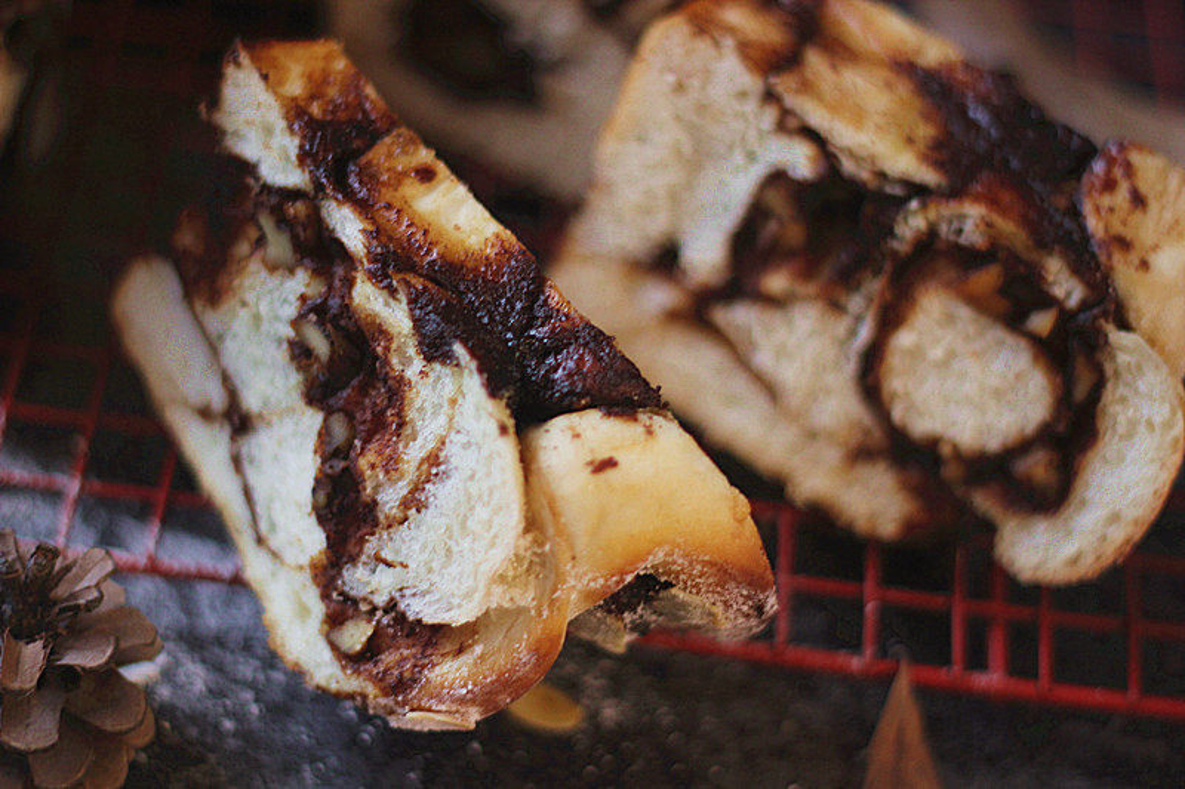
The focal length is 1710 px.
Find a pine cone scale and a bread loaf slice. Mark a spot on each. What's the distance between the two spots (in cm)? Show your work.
Pine cone scale: at (108, 702), depth ≈ 29.6 cm
Bread loaf slice: at (415, 415), depth ≈ 28.4 cm
Gap across the image ≈ 7.4 cm
Depth gap = 29.6 − 28.4 = 1.2 cm
Straight-line distance = √(gap across the image² + depth gap²) = √(7.4² + 1.2²) = 7.5 cm
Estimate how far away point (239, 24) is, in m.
0.366
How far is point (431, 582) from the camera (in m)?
0.281
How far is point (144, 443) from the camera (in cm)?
34.5
